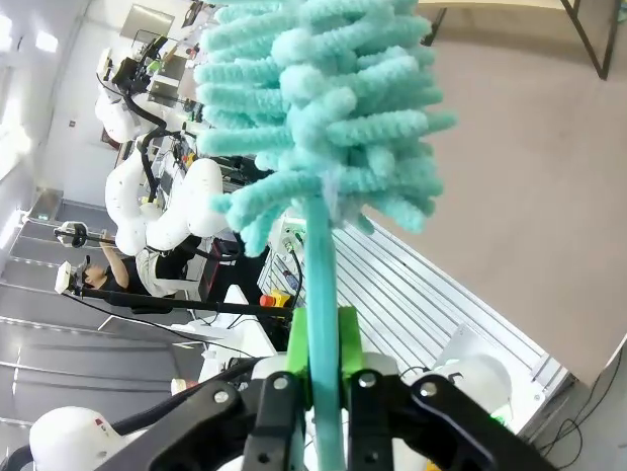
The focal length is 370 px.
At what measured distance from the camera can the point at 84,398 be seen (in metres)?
2.503

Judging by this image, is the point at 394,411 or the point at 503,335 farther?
the point at 503,335

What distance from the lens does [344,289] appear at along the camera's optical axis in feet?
3.294

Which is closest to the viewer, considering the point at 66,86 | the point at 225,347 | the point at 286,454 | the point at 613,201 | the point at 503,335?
the point at 286,454

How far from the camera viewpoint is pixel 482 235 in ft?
1.781

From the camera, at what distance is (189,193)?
1014 mm

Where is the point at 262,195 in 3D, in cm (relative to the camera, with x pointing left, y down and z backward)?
(1.5, -1.2, -10.7)

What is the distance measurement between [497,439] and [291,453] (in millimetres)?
51

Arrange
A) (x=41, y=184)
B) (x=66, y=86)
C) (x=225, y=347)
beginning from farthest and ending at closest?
(x=41, y=184)
(x=66, y=86)
(x=225, y=347)

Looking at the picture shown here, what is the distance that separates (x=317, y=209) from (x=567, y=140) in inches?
20.17

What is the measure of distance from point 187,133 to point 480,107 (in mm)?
2151

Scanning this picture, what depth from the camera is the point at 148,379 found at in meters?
3.165

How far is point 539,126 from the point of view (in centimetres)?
47.5

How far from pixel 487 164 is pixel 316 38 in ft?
1.780

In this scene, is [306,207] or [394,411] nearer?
[394,411]

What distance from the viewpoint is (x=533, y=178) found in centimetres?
47.9

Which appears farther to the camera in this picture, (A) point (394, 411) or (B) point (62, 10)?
(B) point (62, 10)

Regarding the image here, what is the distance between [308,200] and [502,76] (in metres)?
0.602

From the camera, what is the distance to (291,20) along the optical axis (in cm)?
9.7

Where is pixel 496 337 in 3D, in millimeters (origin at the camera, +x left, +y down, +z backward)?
(-348, 194, -618)

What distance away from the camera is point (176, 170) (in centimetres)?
263.5

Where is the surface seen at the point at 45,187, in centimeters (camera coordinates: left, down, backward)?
(474.9, -86.3, -519.0)

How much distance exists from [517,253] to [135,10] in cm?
642.6
